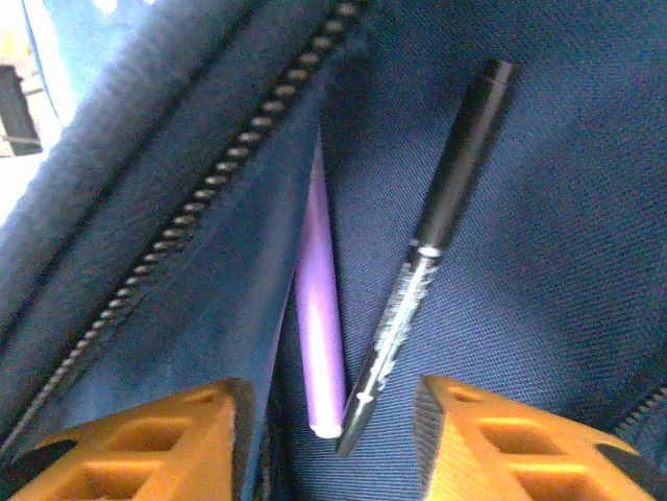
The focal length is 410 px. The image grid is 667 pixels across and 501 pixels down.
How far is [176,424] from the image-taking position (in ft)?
0.232

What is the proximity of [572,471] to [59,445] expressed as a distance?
0.249 feet

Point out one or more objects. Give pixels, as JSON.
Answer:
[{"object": "purple pen", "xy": [318, 325]}, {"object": "black pen", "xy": [438, 231]}]

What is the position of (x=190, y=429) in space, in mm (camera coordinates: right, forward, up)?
(-23, 68, -30)

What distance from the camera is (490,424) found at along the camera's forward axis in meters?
0.070

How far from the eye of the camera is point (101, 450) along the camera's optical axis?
0.061 meters

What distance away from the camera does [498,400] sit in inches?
3.06

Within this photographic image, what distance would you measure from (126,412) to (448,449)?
5.7 centimetres

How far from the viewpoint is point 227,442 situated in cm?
7.8

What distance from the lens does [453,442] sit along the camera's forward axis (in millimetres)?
68

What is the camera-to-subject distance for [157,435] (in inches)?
2.86

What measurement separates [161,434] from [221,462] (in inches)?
0.47

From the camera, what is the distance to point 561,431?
0.066 metres

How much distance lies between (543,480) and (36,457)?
0.241ft

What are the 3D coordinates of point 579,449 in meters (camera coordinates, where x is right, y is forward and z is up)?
(0.037, 0.061, -0.030)
